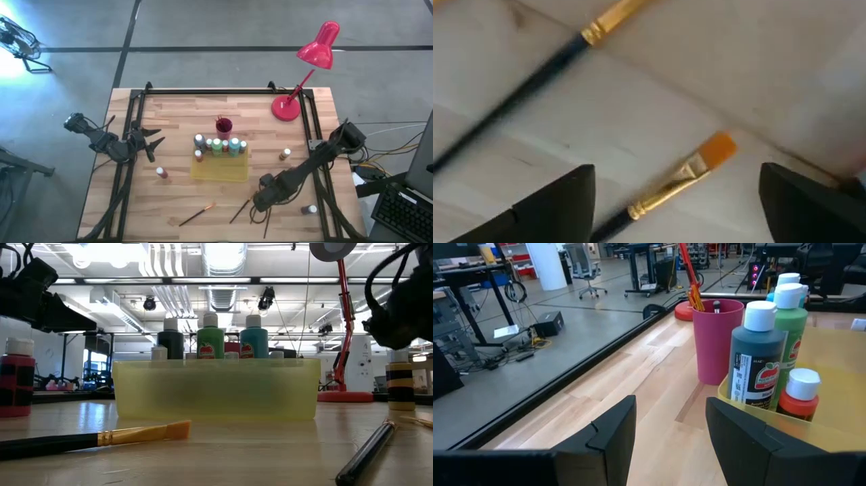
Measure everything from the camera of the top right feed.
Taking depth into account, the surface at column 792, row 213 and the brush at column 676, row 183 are 45mm apart.
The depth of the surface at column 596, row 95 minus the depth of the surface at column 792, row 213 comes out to 22mm.
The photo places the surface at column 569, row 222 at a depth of 80mm.
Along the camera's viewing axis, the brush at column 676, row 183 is 124mm out.
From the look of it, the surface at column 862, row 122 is 107mm from the camera.
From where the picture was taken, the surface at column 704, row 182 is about 124mm away.
